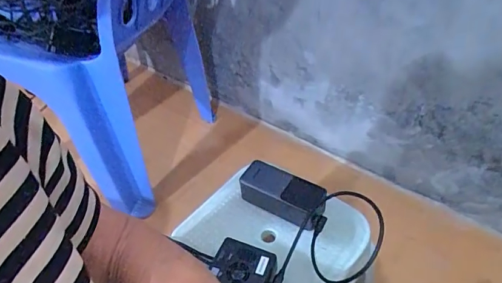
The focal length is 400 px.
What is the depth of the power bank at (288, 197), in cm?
62.3
